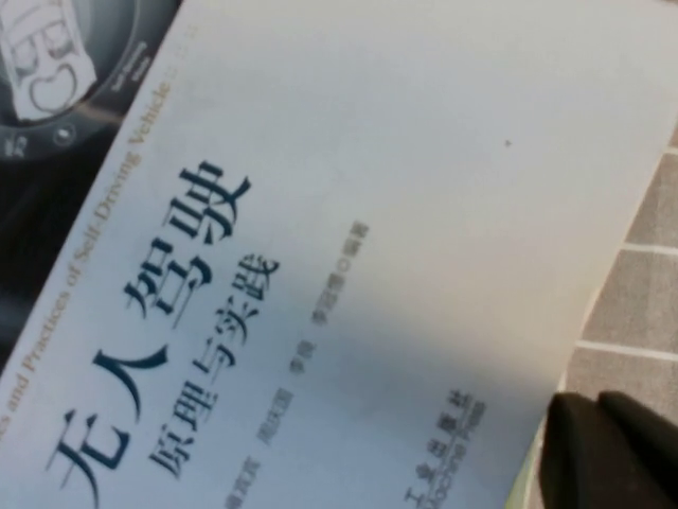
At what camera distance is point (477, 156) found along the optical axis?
0.379 ft

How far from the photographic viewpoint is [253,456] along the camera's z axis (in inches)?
4.67

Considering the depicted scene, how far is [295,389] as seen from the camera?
0.388ft

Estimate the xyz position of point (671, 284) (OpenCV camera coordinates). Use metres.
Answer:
(0.131, 0.006, 0.255)

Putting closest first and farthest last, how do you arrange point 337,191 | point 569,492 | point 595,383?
point 569,492 → point 337,191 → point 595,383

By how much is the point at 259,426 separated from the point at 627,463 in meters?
0.062

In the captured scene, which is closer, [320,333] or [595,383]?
[320,333]

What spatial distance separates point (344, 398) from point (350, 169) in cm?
4.2

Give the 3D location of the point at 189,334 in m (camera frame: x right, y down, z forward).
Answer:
(-0.028, 0.013, 0.124)

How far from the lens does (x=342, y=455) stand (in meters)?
0.115

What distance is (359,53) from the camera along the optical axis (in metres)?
0.122

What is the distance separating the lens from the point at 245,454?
0.119 meters

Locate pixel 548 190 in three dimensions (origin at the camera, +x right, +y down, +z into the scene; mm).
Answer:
(37, -14, 113)

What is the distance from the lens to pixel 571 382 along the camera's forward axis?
0.256 m

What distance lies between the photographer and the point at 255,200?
12.4 cm

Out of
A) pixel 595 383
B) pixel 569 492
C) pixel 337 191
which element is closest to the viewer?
pixel 569 492

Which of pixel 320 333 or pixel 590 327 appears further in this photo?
pixel 590 327

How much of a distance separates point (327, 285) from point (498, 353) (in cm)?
3.3

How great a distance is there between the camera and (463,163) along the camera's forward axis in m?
0.116

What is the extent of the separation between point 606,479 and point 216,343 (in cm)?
7.1

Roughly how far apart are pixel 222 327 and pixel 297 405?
0.068 feet

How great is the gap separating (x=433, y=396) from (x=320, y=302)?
26mm

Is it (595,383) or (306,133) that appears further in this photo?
(595,383)
